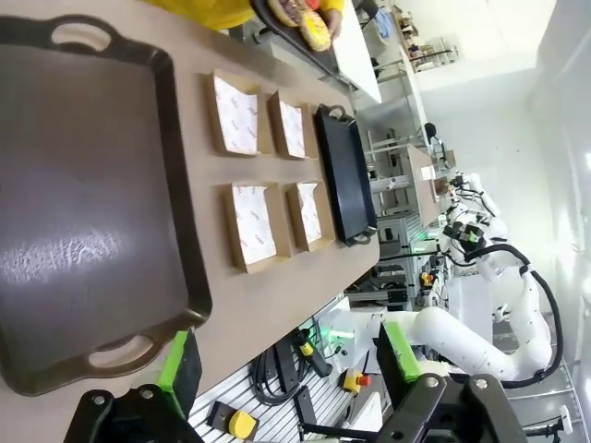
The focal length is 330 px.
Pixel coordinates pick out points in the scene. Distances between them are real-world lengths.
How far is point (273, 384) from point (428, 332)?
451mm

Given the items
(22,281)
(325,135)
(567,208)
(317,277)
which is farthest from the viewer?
(567,208)

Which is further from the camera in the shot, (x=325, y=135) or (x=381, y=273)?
(x=381, y=273)

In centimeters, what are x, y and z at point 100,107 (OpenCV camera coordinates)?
(-23.6, -14.3, 34.0)

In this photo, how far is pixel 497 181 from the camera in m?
3.92

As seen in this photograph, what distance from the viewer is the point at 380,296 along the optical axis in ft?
8.29

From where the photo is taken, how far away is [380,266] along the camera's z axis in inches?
102.52

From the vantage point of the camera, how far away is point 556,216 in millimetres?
3234

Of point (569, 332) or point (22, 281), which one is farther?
point (569, 332)

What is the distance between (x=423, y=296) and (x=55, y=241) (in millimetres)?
2657

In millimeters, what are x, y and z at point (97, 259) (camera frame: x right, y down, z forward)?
(-217, 38, 322)

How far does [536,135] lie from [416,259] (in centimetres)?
281.9

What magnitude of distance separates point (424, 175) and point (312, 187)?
6.503 feet

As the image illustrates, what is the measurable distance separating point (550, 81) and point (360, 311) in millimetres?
3298

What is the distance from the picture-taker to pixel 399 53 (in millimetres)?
3505

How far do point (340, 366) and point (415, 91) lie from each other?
321.6 cm

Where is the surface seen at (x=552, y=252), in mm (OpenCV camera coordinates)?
(3422, 359, 3489)

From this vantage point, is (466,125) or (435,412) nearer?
(435,412)

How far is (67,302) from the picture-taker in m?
0.28

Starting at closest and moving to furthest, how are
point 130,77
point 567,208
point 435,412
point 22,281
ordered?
1. point 435,412
2. point 22,281
3. point 130,77
4. point 567,208

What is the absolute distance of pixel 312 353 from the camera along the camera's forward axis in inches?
35.17

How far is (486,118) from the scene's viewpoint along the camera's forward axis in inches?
151.74

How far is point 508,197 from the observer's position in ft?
12.62
